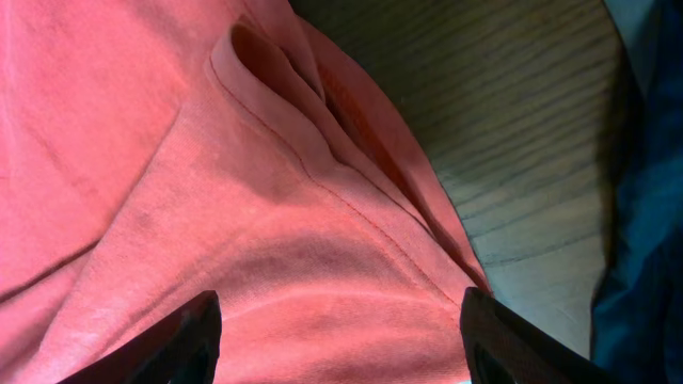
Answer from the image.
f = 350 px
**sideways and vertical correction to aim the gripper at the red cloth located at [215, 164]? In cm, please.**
Left by 5.0 centimeters, up by 2.3 centimeters.

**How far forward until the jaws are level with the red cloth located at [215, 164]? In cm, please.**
About 5.8 centimeters.

